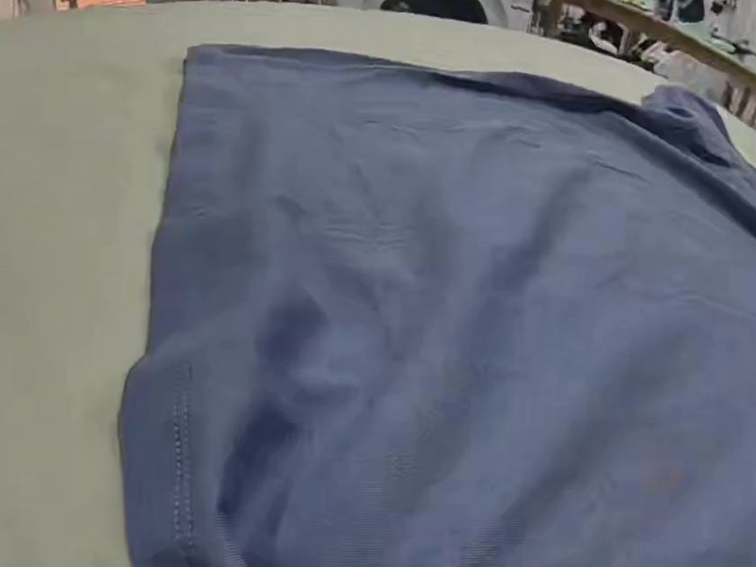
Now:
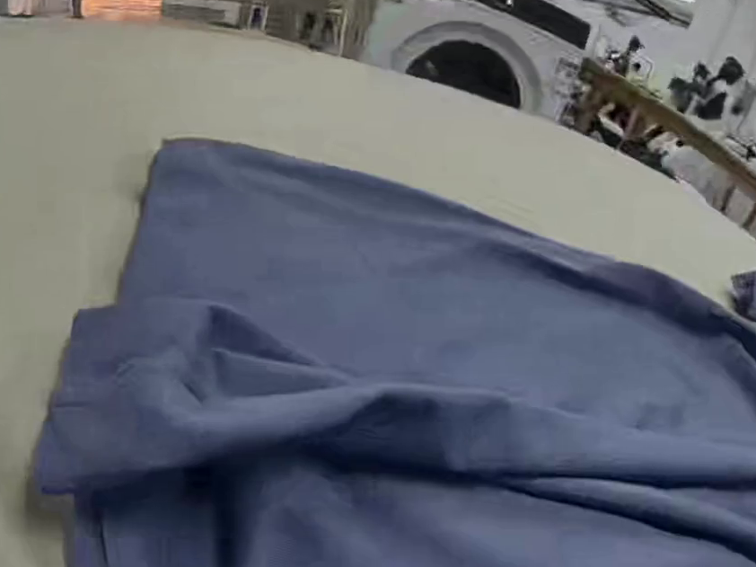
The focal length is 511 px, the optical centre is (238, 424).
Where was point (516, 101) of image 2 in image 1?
[483, 19]
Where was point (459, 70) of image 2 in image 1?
[428, 2]
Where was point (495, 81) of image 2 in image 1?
[462, 7]
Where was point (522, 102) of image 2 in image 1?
[488, 20]
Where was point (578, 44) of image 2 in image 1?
out of view
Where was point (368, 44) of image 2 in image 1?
out of view
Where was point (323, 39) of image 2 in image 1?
out of view
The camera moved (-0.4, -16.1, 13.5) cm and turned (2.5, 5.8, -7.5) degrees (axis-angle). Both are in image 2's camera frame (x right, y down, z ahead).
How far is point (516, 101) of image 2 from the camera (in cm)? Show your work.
Match in image 1: (483, 19)
Lens distortion: too large to triangulate
Depth by eye ~ 110.8 cm
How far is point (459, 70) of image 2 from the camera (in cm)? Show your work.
Match in image 1: (428, 2)
Lens distortion: too large to triangulate
Depth by eye ~ 108.1 cm
